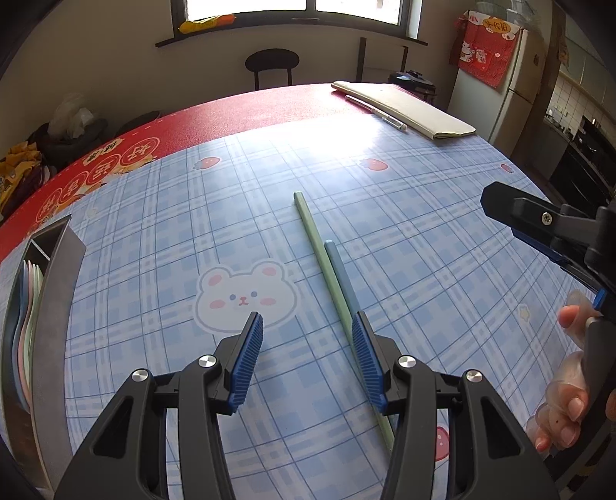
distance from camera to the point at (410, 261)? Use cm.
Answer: 16.2
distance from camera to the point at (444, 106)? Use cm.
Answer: 138.9
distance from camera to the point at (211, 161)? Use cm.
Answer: 23.4
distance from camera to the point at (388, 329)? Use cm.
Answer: 13.3
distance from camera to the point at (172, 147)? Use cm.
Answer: 26.3
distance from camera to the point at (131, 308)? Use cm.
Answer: 13.4
